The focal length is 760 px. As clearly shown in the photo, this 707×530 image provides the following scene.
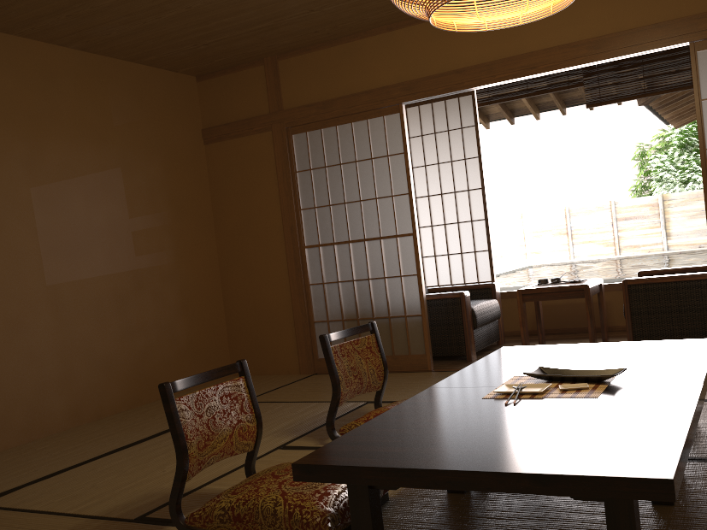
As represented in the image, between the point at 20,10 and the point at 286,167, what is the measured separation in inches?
86.8

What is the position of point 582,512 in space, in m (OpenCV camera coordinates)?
(0.74, 0.80, 2.45)

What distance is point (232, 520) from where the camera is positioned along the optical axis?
2480mm

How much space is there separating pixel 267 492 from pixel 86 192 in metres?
3.29

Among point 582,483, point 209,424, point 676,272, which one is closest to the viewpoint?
point 582,483

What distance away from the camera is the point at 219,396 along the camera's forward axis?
289 cm

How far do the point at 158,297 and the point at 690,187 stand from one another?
12.8 m

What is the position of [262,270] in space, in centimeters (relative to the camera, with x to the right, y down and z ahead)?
(-74, 5, 611)

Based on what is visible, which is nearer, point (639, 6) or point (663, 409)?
point (663, 409)

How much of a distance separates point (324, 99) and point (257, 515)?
3.88 meters

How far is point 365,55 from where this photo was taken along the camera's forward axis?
5.54 metres

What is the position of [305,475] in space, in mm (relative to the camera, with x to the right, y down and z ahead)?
(-133, 584, 2090)

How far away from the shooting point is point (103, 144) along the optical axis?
5.33 metres

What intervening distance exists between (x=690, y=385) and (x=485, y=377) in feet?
2.67

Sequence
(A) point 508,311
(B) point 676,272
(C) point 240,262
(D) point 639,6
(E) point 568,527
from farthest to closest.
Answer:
(A) point 508,311
(C) point 240,262
(B) point 676,272
(D) point 639,6
(E) point 568,527

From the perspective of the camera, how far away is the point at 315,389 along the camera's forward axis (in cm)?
525

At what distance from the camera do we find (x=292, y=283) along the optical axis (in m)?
5.97

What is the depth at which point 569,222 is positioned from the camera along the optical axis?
12558mm

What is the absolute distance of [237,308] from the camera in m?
6.26

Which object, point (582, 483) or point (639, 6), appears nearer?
point (582, 483)

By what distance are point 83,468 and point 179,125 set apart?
311 centimetres

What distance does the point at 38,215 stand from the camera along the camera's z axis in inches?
188

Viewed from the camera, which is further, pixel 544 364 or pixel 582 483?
pixel 544 364
